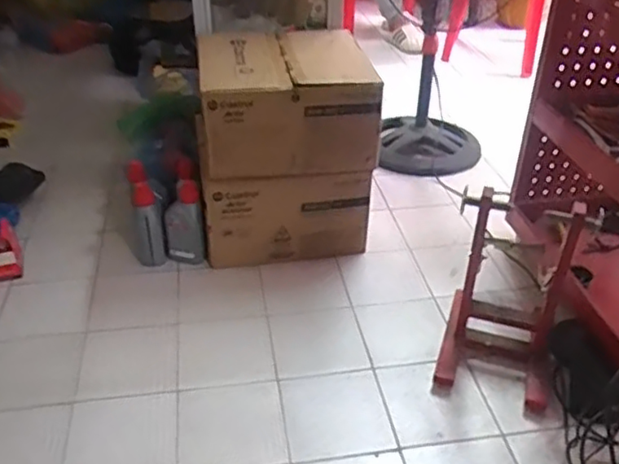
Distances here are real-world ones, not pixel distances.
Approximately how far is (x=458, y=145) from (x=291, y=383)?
1.20 metres

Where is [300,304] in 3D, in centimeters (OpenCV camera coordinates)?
(-2.2, 17.5, 151.2)

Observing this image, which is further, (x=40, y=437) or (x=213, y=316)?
(x=213, y=316)

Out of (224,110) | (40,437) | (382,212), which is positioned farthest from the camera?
(382,212)

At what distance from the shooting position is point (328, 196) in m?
1.58

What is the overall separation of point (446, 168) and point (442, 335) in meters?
0.84

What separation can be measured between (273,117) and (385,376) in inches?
24.38

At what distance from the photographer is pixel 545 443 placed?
119.0 cm

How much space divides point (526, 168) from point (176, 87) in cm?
113.4

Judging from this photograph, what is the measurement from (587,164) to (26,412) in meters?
1.45

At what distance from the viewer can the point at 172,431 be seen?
1196 millimetres

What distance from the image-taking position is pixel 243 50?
5.238 feet

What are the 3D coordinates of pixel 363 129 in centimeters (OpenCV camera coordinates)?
(12.9, -24.6, 150.7)

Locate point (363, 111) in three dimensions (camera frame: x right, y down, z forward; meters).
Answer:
(0.126, -0.282, 1.474)

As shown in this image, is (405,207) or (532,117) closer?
(532,117)

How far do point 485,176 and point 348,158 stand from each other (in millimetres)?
815

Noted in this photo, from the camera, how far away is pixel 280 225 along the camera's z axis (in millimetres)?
1591

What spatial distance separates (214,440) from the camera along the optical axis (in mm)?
1184

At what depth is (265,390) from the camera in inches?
50.26

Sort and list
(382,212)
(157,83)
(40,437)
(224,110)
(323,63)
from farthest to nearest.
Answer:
(157,83), (382,212), (323,63), (224,110), (40,437)

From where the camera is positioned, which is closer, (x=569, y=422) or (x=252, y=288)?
(x=569, y=422)

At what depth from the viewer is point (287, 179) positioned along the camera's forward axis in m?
1.53

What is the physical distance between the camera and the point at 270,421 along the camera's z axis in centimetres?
121.3
